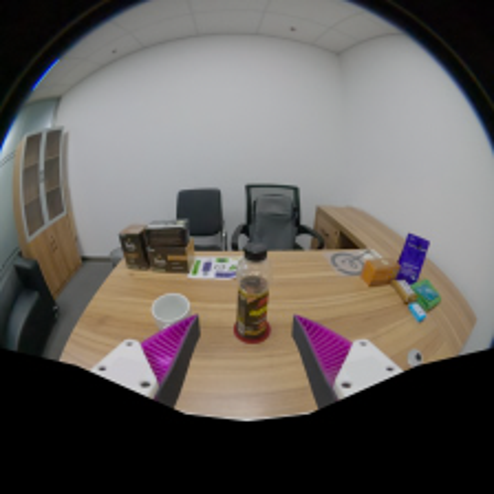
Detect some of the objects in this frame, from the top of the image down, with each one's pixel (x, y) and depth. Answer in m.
1. black office chair: [203, 210], 1.514 m
2. black office chair: [274, 215], 1.336 m
3. dark brown box: [159, 232], 0.573 m
4. wooden cabinet: [334, 237], 1.248 m
5. dark brown box: [133, 245], 0.593 m
6. dark brown box: [162, 259], 0.613 m
7. white printed paper: [349, 263], 0.721 m
8. white printed paper: [210, 267], 0.677 m
9. clear bottle: [254, 270], 0.323 m
10. orange box: [376, 272], 0.556 m
11. white cup: [168, 309], 0.416 m

